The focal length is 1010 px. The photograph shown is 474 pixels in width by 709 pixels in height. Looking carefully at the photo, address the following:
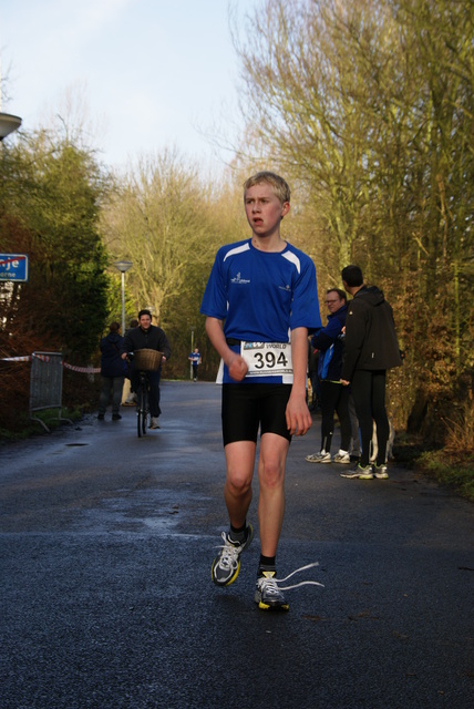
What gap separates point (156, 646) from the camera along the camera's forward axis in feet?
13.3

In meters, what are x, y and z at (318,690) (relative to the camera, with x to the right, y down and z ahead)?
(0.29, 1.18, 3.55)

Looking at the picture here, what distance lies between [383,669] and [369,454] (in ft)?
21.3

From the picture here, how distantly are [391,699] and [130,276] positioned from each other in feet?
178

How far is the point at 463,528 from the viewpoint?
7.16 m

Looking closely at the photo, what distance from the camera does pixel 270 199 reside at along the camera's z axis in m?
4.92

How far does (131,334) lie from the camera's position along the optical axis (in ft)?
51.7

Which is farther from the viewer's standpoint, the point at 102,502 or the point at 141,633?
the point at 102,502

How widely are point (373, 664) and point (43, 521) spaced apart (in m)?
3.78

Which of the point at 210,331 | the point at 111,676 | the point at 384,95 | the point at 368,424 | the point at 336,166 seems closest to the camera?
the point at 111,676

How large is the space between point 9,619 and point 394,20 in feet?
39.0

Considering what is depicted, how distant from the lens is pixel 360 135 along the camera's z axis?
74.4 ft

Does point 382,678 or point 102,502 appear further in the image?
point 102,502

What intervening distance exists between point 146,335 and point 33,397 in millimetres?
2060

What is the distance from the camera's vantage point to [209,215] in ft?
182

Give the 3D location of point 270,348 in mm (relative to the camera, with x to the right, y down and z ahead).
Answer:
(161, -29, 4840)

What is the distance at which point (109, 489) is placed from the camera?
899 cm

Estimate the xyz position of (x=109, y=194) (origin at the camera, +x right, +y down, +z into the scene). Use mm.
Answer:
(-3952, -4944, 31312)

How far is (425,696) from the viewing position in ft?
11.6

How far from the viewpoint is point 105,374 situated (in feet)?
64.7

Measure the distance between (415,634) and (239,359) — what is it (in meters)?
1.45

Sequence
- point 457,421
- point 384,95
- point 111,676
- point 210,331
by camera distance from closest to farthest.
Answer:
point 111,676, point 210,331, point 457,421, point 384,95

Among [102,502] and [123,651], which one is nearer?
[123,651]
